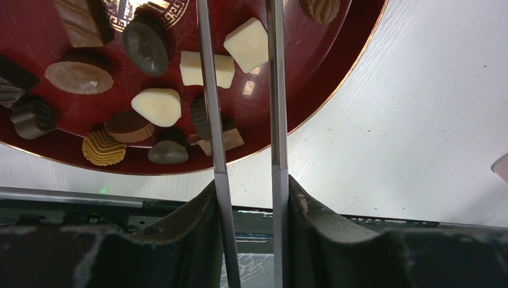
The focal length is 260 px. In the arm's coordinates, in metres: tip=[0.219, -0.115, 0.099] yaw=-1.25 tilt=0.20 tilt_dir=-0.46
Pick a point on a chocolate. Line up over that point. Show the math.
Chocolate: pixel (83, 17)
Going straight down, the gripper lands at: (240, 96)
Error right in the image ≈ -0.087 m
Error up in the image ≈ 0.070 m
Image right, in the arm's axes = (cos(yaw), sin(yaw)) = (cos(-1.25), sin(-1.25)) = (0.315, -0.949)
Image up, in the arm's axes = (-sin(yaw), cos(yaw)) = (0.949, 0.315)
Move = error right · image right + error up · image up = -0.087 · (0.315, -0.949) + 0.070 · (0.949, 0.315) = (0.039, 0.105) m
Target = tip + move = (0.219, -0.115) + (0.039, 0.105) = (0.258, -0.010) m
Length of the move = √(0.039² + 0.105²) = 0.112 m
Lined up before moving (within 0.02 m)? 0.112 ≥ 0.02, so no
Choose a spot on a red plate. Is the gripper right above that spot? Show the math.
Red plate: pixel (323, 53)
Going straight down, the gripper lands at: (240, 96)
Error right in the image ≈ 0.064 m
Error up in the image ≈ 0.034 m
Image right, in the arm's axes = (cos(yaw), sin(yaw)) = (cos(-1.25), sin(-1.25)) = (0.315, -0.949)
Image up, in the arm's axes = (-sin(yaw), cos(yaw)) = (0.949, 0.315)
Move = error right · image right + error up · image up = 0.064 · (0.315, -0.949) + 0.034 · (0.949, 0.315) = (0.052, -0.050) m
Target = tip + move = (0.219, -0.115) + (0.052, -0.050) = (0.271, -0.165) m
Length of the move = √(0.052² + (-0.050)²) = 0.072 m
Lined up (within 0.02 m)? 0.072 ≥ 0.02, so no
